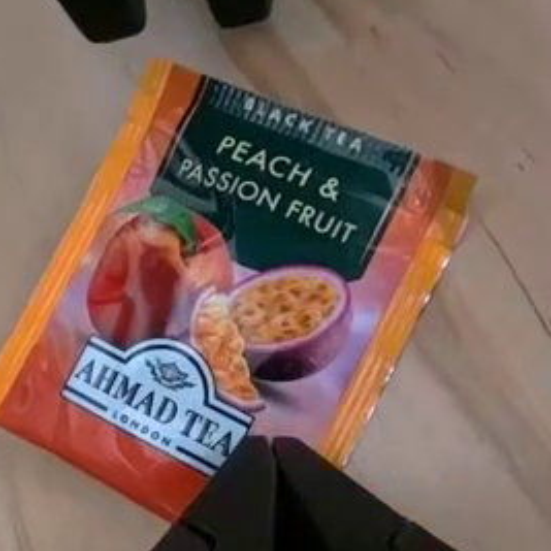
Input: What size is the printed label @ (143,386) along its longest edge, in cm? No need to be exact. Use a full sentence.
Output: The real-world length of the printed label @ (143,386) comes to approximately 3 cm.
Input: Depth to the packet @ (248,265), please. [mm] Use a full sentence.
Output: The packet @ (248,265) lies at roughly 107 mm from the camera.
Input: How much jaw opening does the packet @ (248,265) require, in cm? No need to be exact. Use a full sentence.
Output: From the image, the width of the packet @ (248,265) is estimated at 6 cm.
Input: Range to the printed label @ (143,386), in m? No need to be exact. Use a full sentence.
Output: In this image, the depth of the printed label @ (143,386) is roughly 0.11 m.
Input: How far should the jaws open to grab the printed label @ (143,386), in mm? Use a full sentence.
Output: The physical width of the printed label @ (143,386) comes out to 16 mm.
